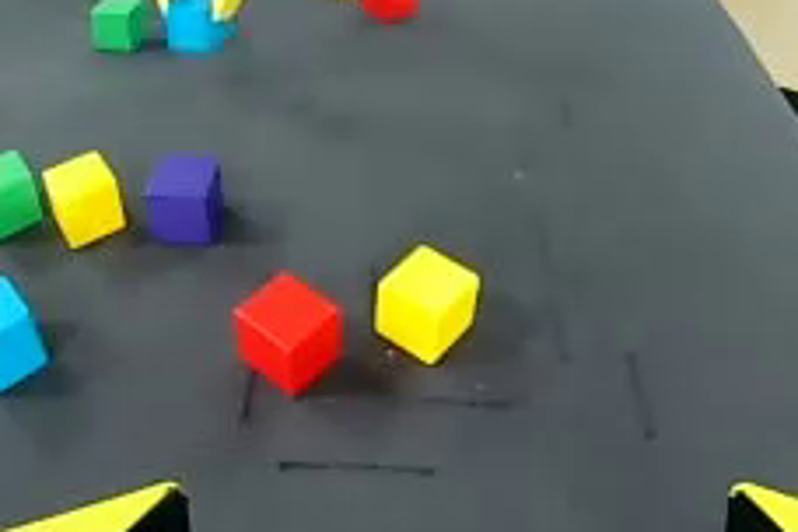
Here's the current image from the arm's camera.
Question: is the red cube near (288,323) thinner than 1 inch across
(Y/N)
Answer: N.

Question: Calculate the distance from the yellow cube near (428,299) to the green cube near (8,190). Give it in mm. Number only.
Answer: 213

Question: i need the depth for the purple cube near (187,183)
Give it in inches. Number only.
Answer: 12.7

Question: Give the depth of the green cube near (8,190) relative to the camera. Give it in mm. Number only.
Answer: 304

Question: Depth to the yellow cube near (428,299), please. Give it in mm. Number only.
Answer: 291

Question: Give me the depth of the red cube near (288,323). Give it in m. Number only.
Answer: 0.271

